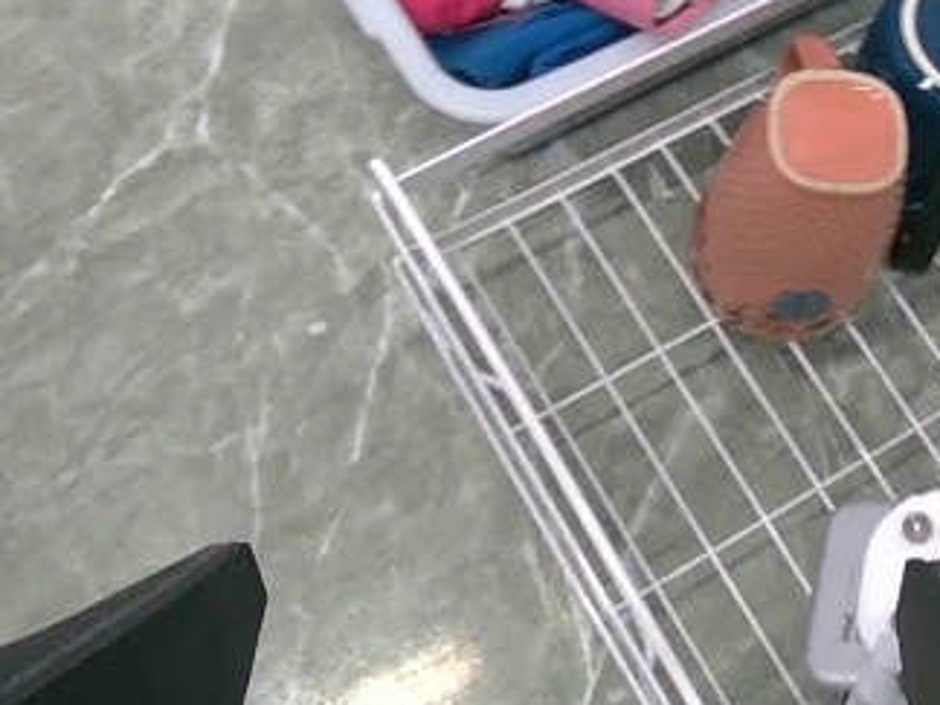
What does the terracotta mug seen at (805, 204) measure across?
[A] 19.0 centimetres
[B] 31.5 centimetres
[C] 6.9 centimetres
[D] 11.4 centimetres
[C] 6.9 centimetres
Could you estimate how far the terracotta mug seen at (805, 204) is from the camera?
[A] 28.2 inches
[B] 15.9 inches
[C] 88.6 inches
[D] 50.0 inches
[B] 15.9 inches
